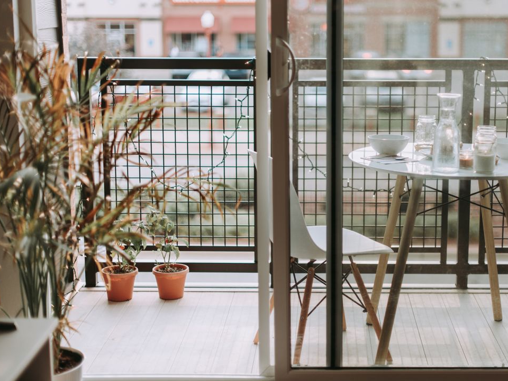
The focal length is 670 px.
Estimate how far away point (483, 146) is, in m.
2.301
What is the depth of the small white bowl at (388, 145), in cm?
230.3
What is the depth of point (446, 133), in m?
2.283
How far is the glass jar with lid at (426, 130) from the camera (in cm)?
228.7
